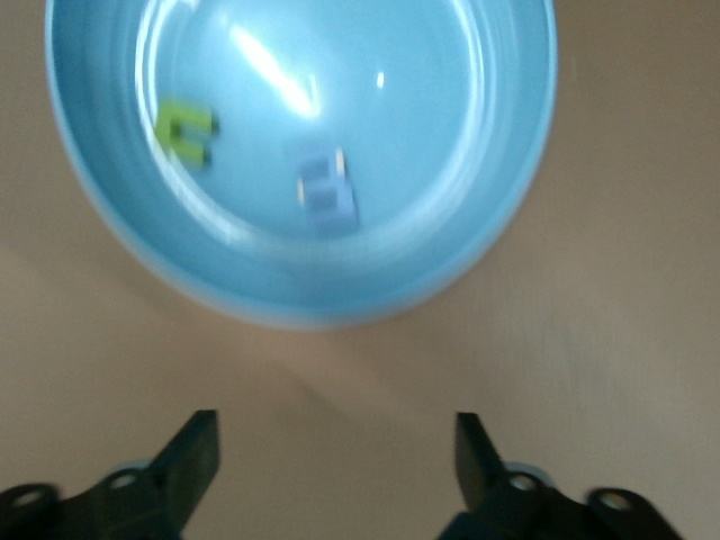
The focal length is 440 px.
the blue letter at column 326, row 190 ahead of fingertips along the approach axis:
4 centimeters
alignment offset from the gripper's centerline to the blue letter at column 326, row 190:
left: 1 centimeter, then up: 10 centimeters
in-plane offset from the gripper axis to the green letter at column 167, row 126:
left: 8 centimeters, then up: 12 centimeters
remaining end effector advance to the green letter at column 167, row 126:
4 centimeters
